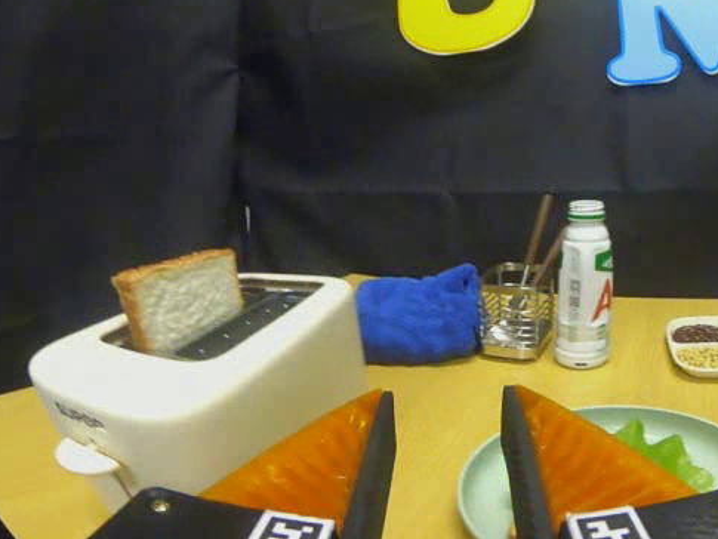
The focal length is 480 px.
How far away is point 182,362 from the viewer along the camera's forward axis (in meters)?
0.221

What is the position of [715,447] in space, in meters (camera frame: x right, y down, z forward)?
(0.243, 0.163, 0.259)

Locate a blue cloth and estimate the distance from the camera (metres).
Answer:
(419, 314), 0.548 metres

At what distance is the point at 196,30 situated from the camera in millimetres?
895

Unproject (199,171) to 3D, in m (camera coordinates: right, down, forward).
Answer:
(-0.356, -0.231, 1.001)

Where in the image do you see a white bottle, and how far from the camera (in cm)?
(585, 285), 44.3 cm

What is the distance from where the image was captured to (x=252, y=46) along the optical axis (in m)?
0.963

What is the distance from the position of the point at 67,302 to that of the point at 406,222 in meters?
0.683

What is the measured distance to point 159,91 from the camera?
88.0cm

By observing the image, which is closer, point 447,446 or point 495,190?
point 447,446

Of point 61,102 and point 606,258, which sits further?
point 61,102

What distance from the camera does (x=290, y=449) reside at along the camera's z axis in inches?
4.51

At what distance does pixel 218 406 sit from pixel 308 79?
0.865 meters

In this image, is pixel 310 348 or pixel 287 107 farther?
pixel 287 107

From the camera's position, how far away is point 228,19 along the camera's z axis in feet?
3.112

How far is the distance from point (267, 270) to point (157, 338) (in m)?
0.872

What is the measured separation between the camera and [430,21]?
2.364 ft

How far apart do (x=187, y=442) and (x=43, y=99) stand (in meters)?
0.840

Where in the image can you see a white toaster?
[203, 384]

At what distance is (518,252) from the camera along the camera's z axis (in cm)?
73.9
